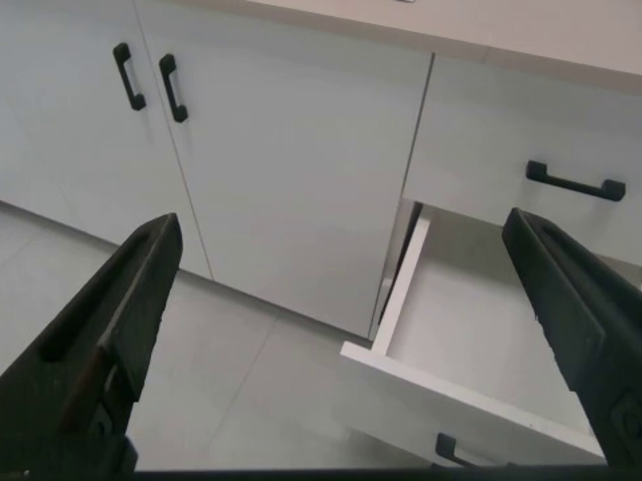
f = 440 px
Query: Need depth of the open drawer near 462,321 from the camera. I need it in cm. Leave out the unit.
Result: 70.5
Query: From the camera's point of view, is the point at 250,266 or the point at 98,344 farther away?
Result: point at 250,266
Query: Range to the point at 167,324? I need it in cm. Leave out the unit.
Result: 106.4
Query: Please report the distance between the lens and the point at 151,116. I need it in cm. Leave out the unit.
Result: 69.5
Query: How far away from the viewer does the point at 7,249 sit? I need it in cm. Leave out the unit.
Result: 117.6
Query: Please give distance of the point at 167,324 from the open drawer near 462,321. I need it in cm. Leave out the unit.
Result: 69.8
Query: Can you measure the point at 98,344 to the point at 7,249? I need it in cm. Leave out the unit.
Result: 136.3
